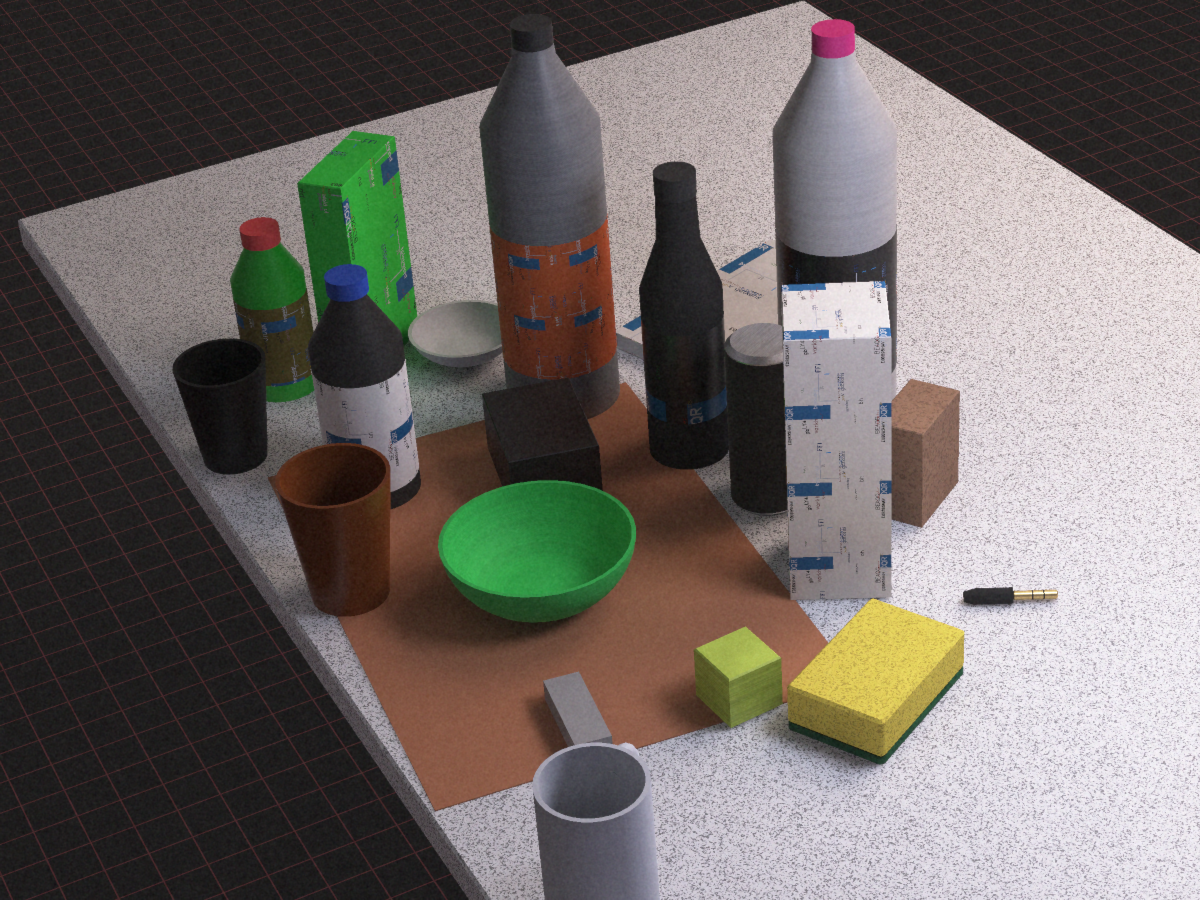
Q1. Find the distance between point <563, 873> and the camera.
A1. about 1.36 meters

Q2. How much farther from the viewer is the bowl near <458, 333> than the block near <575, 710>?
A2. about 0.42 meters

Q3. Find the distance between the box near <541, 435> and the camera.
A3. about 1.77 meters

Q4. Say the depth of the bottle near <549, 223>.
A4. about 1.77 meters

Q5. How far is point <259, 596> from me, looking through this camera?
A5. about 2.84 meters

